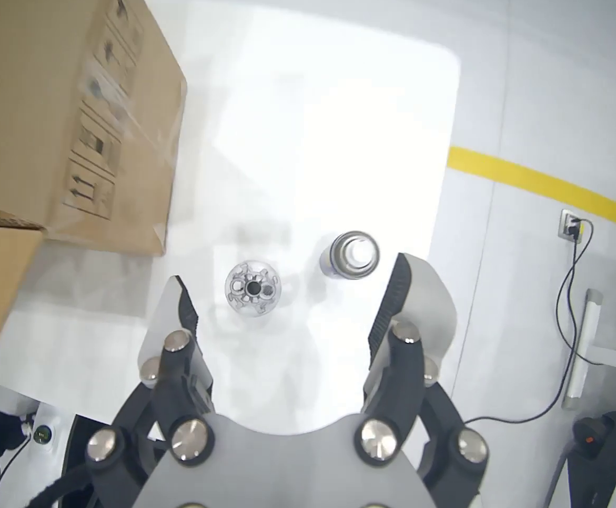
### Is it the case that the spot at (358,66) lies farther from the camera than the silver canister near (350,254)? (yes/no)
Yes

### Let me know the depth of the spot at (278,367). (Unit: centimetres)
Depth: 31.6 cm.

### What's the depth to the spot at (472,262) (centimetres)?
Close to 98.8 cm.

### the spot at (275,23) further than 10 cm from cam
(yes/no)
Yes

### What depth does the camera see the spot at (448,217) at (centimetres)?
Depth: 100.8 cm.

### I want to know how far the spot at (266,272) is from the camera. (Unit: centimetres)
27.4 cm or so.

